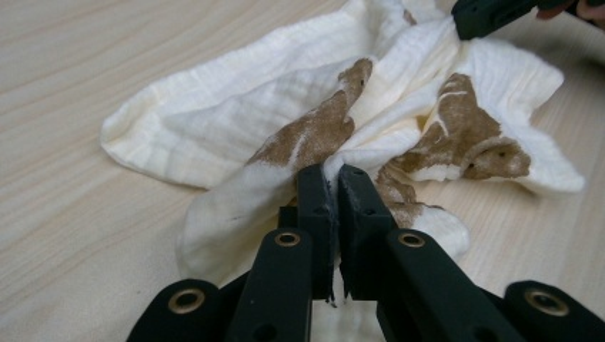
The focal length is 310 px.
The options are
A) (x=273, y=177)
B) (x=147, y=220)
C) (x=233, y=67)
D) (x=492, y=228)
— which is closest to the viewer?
(x=273, y=177)

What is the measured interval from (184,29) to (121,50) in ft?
0.135

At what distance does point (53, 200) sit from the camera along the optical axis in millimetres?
130

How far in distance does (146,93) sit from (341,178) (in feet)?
0.411

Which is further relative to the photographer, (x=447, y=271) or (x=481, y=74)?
(x=481, y=74)

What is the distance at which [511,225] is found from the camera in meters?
0.158

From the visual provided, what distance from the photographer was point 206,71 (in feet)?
0.592

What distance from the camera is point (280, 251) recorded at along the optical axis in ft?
0.219

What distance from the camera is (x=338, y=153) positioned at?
0.349 feet

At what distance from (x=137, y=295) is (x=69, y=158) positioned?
0.074 m

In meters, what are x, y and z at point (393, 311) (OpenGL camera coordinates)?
(0.020, -0.031, -0.067)

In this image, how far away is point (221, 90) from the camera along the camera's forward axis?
0.175 m

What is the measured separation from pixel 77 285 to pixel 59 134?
7.6 centimetres

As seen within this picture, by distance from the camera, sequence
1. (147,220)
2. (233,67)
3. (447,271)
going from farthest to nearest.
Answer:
(233,67), (147,220), (447,271)

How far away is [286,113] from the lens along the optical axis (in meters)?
0.137

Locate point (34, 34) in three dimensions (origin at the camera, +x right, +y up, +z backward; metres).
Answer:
(-0.154, 0.079, -0.178)

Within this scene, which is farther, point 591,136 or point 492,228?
point 591,136

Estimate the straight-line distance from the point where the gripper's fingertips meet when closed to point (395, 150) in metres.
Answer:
0.032

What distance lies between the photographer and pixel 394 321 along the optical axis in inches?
2.58

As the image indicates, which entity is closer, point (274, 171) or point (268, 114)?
point (274, 171)

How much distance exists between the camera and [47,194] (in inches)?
5.17

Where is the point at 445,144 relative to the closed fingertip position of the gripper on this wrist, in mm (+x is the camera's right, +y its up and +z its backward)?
(53, 18, -22)

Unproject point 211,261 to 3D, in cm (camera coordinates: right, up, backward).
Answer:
(-2.8, -2.9, -9.8)

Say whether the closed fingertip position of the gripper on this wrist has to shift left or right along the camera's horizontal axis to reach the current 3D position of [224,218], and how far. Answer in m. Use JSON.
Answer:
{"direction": "left", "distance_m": 0.034}

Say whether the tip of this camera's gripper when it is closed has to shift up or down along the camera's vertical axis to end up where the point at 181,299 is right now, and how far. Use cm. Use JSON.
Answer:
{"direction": "down", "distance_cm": 1.8}

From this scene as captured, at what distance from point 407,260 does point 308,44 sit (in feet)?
0.580

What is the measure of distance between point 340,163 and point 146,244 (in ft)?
0.286
